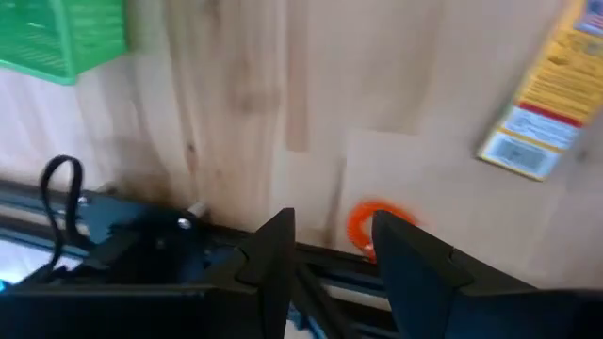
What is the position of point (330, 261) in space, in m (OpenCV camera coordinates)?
(0.022, 0.072, 0.246)

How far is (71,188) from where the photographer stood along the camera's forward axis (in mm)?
276

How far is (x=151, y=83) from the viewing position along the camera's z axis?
0.232 meters

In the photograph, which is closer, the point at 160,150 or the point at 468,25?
the point at 468,25

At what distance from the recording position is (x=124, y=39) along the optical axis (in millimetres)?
219

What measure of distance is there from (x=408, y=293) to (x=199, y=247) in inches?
8.88

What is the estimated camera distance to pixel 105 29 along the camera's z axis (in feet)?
0.650

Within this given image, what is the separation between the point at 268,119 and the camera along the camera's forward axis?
21.8cm

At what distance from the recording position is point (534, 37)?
15.5cm

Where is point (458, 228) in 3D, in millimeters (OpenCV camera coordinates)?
(109, 40, 214)

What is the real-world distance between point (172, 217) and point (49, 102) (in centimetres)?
15.5

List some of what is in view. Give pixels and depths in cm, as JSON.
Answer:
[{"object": "black rail", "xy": [339, 263], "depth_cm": 24.5}]

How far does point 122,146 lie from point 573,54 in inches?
12.45

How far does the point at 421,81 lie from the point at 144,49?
19.3 cm

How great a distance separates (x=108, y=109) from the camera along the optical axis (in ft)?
0.837

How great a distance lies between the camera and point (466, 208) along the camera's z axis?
0.206 m

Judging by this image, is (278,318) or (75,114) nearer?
(278,318)
